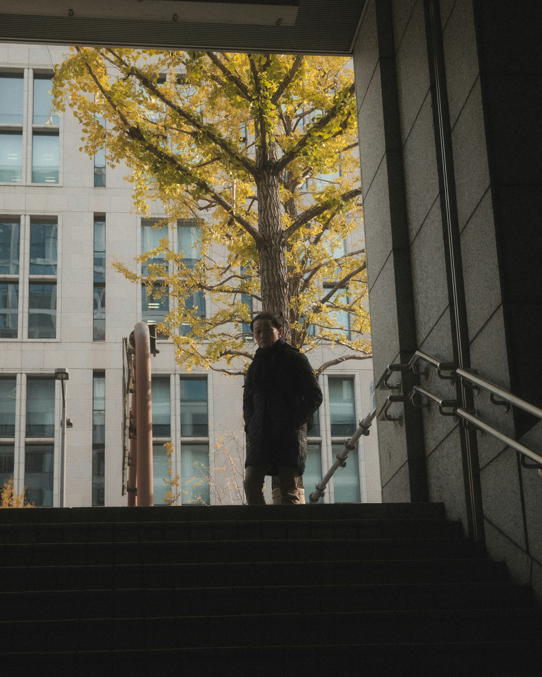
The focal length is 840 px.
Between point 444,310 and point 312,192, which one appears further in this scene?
point 312,192

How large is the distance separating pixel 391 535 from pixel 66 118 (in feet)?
87.1

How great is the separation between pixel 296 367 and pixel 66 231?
2258cm

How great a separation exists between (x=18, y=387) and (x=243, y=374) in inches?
522

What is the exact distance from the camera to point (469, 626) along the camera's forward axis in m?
4.07

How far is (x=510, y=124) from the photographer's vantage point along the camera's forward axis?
5637 millimetres

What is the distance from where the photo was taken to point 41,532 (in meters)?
5.12

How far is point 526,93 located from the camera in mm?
5715

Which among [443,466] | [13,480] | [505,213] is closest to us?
[505,213]

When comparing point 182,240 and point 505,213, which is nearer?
point 505,213

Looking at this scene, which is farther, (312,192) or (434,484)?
(312,192)

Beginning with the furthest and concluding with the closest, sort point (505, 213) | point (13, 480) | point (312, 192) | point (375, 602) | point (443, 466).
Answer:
point (13, 480) > point (312, 192) > point (443, 466) > point (505, 213) > point (375, 602)

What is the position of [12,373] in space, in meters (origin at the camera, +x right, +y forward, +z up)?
(-8.08, 26.31, -1.09)

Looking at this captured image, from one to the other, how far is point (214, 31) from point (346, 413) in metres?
19.0

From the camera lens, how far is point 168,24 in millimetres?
9008

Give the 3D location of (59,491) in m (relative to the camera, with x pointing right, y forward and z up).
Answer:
(-6.17, 24.59, -4.47)

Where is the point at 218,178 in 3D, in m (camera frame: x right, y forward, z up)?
(-0.99, 15.84, 3.00)

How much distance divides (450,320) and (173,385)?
20.5 m

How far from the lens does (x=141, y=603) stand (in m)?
4.15

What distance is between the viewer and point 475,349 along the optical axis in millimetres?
5797

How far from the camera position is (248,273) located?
52.3 feet

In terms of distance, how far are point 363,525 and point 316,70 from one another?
32.7 ft

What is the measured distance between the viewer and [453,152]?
631 cm
